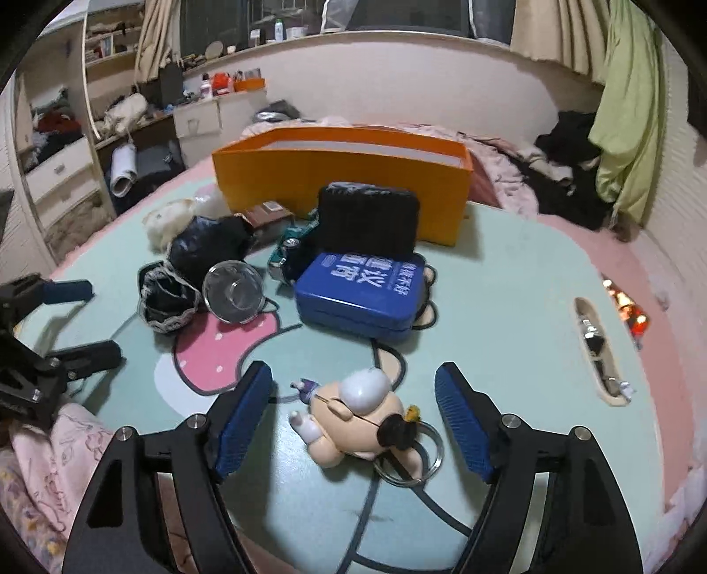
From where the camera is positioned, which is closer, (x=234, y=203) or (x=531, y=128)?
(x=234, y=203)

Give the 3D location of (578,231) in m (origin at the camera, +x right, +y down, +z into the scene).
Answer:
(0.673, -0.194, 0.586)

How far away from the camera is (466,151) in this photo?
0.220 metres

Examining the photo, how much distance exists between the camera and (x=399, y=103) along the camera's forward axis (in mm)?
1082

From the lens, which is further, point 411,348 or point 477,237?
point 477,237

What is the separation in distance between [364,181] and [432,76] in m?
1.258

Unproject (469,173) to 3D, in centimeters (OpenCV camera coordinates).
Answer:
(8.2, -8.6, 16.5)

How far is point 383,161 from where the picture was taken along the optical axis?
0.582 feet

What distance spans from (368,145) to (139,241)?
0.277 meters

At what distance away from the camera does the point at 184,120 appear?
102.9cm

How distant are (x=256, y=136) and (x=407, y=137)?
0.568 ft

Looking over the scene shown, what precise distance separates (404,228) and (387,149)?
184mm

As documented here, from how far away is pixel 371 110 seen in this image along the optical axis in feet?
3.770

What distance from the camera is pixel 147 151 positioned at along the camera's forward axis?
1.216 m

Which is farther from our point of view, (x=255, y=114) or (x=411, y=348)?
(x=255, y=114)

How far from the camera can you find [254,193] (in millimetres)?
226

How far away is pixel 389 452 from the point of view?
0.096 metres

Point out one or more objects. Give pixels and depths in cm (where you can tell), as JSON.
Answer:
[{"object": "blue tin", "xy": [358, 291], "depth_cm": 13.4}, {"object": "black case", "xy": [369, 217], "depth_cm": 14.5}, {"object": "clear glass", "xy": [233, 291]}, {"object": "small figurine keychain", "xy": [358, 415], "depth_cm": 8.5}]
